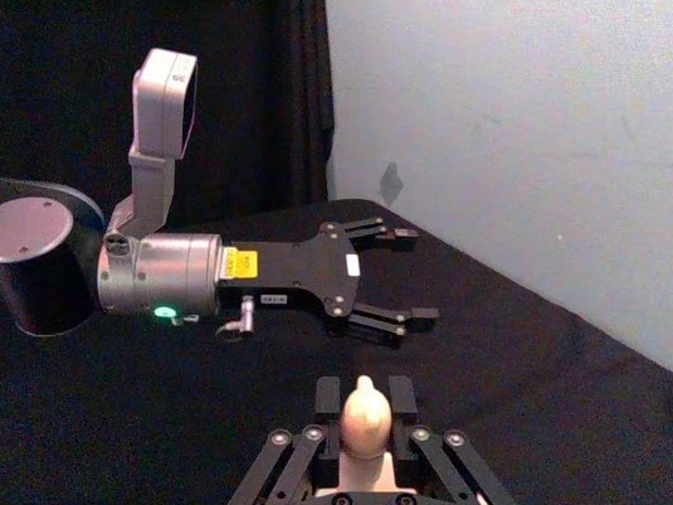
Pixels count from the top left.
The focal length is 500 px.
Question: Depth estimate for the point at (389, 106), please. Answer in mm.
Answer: 766

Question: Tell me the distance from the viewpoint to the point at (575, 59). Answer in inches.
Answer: 18.3

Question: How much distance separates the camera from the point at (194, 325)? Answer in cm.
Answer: 52.6

